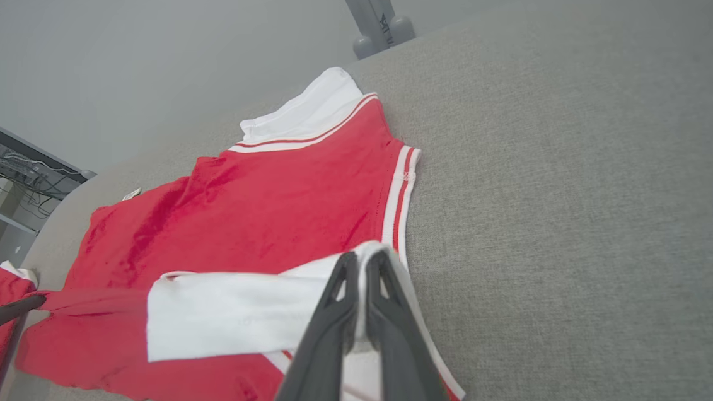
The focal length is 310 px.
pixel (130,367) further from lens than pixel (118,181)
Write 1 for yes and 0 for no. 0
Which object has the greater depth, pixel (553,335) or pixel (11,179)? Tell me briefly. Pixel (11,179).
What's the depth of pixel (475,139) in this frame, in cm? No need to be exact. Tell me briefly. About 21 cm.
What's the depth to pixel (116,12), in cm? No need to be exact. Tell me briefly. 56 cm from the camera.
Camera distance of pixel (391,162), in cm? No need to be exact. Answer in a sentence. That's 21 cm.
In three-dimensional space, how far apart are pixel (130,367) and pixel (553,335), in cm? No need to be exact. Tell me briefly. Straight line: 29 cm.
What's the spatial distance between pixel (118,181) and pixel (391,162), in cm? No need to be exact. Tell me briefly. roughly 44 cm
